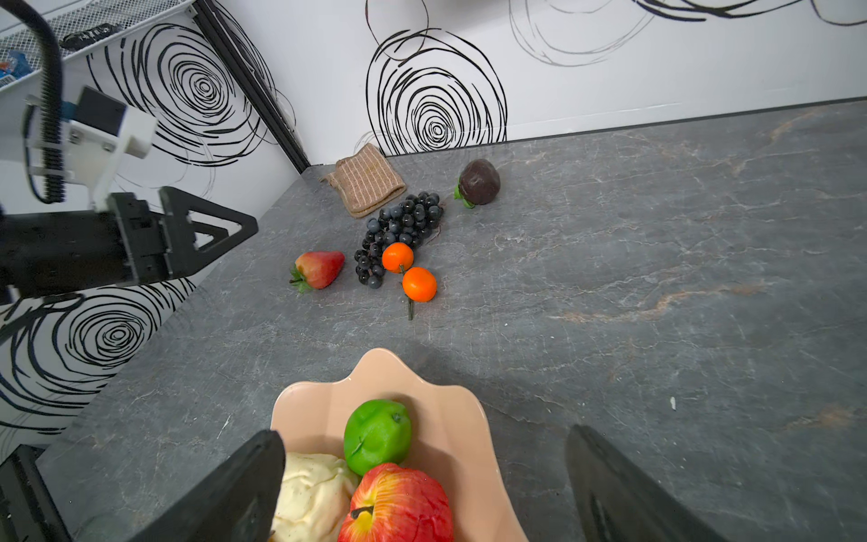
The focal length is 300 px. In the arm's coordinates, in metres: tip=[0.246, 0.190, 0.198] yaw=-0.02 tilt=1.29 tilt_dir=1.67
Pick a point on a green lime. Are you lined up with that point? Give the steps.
Green lime: pixel (377, 433)
Where the gripper would land if lowered straight down: (503, 516)
Error right in the picture ≈ -0.082 m
Error up in the picture ≈ 0.050 m
Picture right, in the arm's axes = (cos(yaw), sin(yaw)) = (cos(-0.02), sin(-0.02)) = (1.000, -0.020)
Picture up, in the arm's axes = (-sin(yaw), cos(yaw)) = (0.020, 1.000)
Move = error right × picture right + error up × picture up = -0.082 × (1.000, -0.020) + 0.050 × (0.020, 1.000) = (-0.081, 0.052) m
Goal = tip + move = (0.246, 0.190) + (-0.081, 0.052) = (0.165, 0.242) m
Distance to move = √((-0.081)² + 0.052²) = 0.096 m
Lined up (within 0.02 m)? 0.096 ≥ 0.02, so no
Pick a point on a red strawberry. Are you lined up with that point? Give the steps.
Red strawberry: pixel (317, 268)
Where the gripper would land if lowered straight down: (503, 516)
Error right in the picture ≈ -0.216 m
Error up in the picture ≈ 0.286 m
Picture right, in the arm's axes = (cos(yaw), sin(yaw)) = (cos(-0.02), sin(-0.02)) = (1.000, -0.020)
Picture up, in the arm's axes = (-sin(yaw), cos(yaw)) = (0.020, 1.000)
Move = error right × picture right + error up × picture up = -0.216 × (1.000, -0.020) + 0.286 × (0.020, 1.000) = (-0.210, 0.290) m
Goal = tip + move = (0.246, 0.190) + (-0.210, 0.290) = (0.036, 0.480) m
Distance to move = √((-0.210)² + 0.290²) = 0.358 m
Lined up (within 0.02 m)? 0.358 ≥ 0.02, so no
